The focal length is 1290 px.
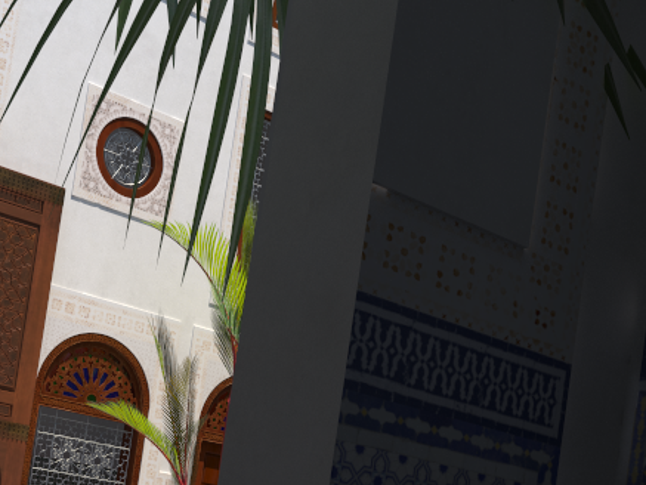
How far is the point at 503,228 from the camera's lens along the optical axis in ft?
4.62

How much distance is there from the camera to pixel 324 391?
3.48 feet

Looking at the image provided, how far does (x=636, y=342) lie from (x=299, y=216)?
0.61 m

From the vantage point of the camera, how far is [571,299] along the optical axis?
4.88 ft

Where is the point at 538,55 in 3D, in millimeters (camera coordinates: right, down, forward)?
(235, -198, 1468)

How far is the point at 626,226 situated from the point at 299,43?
22.0 inches

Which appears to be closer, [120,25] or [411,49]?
[411,49]

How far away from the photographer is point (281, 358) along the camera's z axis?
112 cm

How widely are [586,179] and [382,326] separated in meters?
0.37

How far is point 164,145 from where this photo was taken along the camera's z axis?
6.79 metres

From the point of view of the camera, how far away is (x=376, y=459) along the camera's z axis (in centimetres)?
127

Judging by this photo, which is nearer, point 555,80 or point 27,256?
point 555,80

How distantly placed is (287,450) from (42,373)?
529 cm

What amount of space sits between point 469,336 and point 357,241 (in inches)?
13.0

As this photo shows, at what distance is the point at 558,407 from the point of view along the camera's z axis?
4.78 ft

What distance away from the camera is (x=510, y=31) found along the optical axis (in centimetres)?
144

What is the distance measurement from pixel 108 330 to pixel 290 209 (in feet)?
17.7

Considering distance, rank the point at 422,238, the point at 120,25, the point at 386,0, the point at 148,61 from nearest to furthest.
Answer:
the point at 386,0 < the point at 422,238 < the point at 120,25 < the point at 148,61

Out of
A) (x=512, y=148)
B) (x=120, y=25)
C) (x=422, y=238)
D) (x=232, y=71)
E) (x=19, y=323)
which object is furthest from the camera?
(x=19, y=323)

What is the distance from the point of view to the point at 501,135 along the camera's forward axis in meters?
1.42

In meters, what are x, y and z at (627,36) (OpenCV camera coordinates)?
(0.36, -0.24, 1.61)

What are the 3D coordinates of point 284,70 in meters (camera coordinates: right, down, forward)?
(-0.03, -0.15, 1.22)

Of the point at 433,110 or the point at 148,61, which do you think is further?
the point at 148,61
